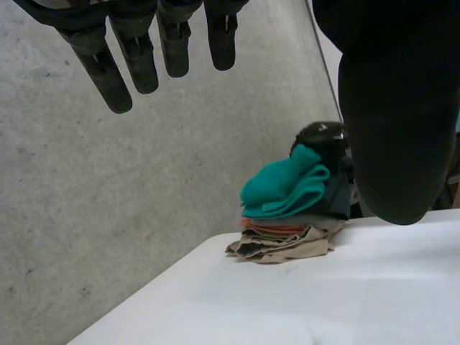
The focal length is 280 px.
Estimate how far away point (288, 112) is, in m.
1.703
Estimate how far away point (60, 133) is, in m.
0.642
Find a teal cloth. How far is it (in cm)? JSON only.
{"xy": [288, 186], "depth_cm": 60.7}
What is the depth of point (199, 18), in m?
1.169
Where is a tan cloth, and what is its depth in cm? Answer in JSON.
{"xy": [261, 247], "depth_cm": 62.4}
